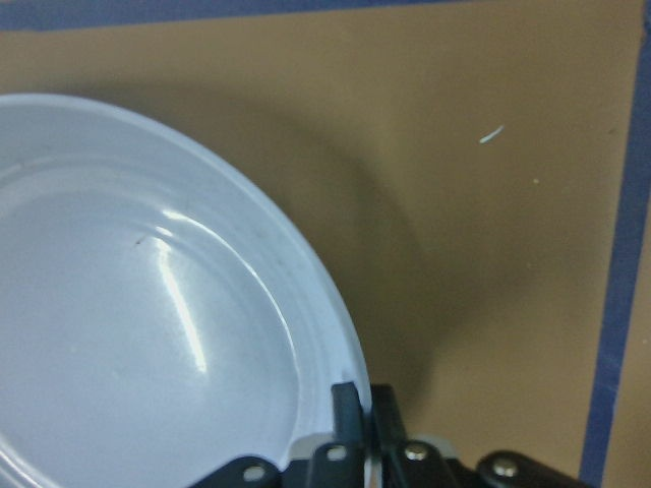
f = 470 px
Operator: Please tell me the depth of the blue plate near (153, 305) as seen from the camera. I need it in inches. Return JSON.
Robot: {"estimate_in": 7.2}
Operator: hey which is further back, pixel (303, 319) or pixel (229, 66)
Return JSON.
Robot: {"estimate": "pixel (303, 319)"}
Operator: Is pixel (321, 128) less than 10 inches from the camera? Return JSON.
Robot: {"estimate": true}
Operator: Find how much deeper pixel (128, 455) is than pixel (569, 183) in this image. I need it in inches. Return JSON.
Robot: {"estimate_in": 1.9}
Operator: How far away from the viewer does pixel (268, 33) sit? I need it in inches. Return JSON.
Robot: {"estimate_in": 5.8}
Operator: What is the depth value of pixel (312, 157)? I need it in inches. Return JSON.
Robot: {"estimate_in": 6.2}
